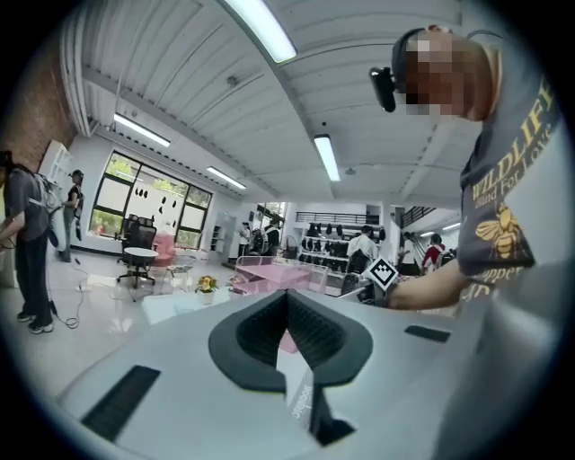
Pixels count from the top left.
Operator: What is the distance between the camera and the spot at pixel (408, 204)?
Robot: ~294.1 cm
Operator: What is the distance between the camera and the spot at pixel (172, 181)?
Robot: ~339.7 cm
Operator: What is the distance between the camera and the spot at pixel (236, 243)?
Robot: ~514.5 cm
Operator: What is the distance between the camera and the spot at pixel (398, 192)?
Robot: ~300.2 cm
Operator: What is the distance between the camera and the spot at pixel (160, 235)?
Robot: ~252.6 cm
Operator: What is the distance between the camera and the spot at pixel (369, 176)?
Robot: ~269.5 cm
